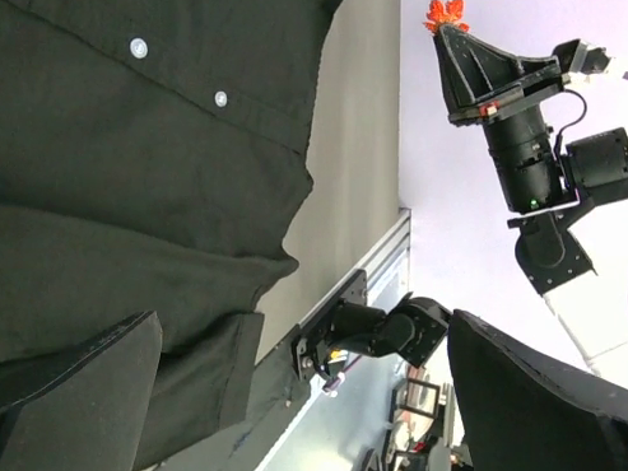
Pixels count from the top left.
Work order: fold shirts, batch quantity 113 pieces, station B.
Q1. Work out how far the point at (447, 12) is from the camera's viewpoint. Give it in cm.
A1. 48.8 centimeters

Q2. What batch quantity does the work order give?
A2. The work order gives a batch quantity of 113 pieces.

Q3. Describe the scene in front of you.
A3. A dark piece of clothing with pale buttons lies on a light-coloured surface, between the dark fingers of my gripper. Black robot arm parts are visible on the right, one of them with an orange-red piece at its tip. Behind them are a pale wall and some blurry items in the background.

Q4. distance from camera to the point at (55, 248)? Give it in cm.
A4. 27.9 centimeters

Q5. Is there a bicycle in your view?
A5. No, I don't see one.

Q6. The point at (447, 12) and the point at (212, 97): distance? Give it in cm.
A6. 25.3 centimeters

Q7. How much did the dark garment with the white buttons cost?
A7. I can't tell its price from the photo.

